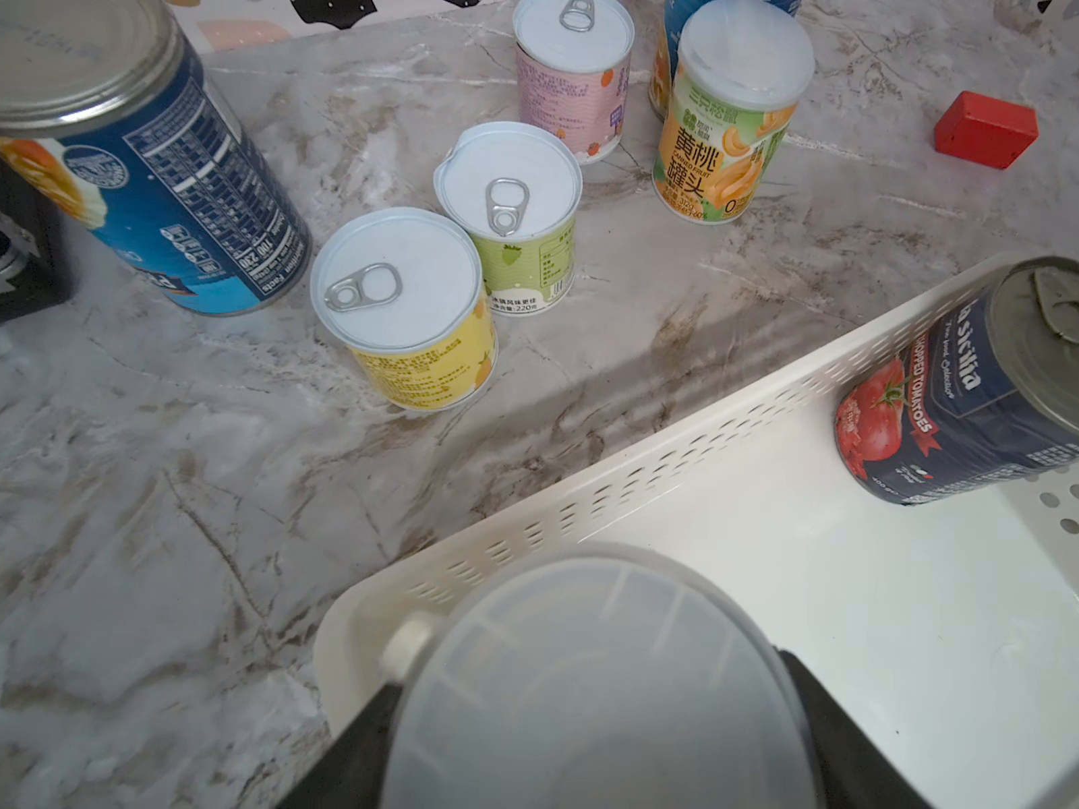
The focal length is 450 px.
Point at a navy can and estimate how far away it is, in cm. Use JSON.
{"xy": [1042, 377], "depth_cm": 16.5}
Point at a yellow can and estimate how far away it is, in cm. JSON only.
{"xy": [395, 288], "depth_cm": 20.6}
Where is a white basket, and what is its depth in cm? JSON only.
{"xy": [1034, 686], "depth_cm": 23.1}
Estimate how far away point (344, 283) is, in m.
0.204
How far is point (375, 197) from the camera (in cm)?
29.6
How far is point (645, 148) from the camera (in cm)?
33.4
